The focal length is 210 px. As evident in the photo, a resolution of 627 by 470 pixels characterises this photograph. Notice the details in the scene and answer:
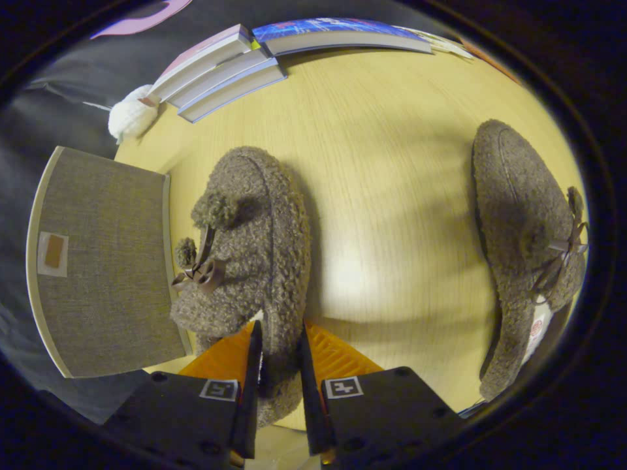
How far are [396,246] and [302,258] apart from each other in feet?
0.233

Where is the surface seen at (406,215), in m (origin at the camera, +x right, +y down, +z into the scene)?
(0.069, -0.017, 0.148)

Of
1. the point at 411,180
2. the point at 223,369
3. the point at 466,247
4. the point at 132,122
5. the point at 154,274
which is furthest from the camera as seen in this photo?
the point at 132,122

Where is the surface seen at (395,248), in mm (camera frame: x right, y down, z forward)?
(59, 10, 147)

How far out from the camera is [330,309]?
0.152 metres

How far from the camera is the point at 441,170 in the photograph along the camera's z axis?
5.65 inches

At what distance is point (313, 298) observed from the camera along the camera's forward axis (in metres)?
0.157

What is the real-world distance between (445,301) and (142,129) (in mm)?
604

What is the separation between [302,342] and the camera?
109mm

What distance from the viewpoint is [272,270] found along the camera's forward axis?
0.113 metres

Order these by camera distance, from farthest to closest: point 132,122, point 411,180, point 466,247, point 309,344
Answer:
point 132,122 > point 411,180 > point 466,247 > point 309,344

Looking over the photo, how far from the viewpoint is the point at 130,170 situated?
0.186 m

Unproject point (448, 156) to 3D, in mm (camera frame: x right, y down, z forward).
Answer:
(116, -75, 143)

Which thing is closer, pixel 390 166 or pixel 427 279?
pixel 427 279

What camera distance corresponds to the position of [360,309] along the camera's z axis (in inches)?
5.74

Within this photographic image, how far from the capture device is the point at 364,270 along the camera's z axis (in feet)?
0.493

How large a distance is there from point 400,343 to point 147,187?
34.0 centimetres

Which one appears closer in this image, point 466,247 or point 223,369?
point 223,369

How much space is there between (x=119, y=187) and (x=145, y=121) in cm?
28.9

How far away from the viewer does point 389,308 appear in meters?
0.140

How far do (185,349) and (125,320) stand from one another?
0.095 meters

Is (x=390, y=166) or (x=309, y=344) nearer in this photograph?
(x=309, y=344)

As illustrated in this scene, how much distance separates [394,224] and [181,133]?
0.341 meters
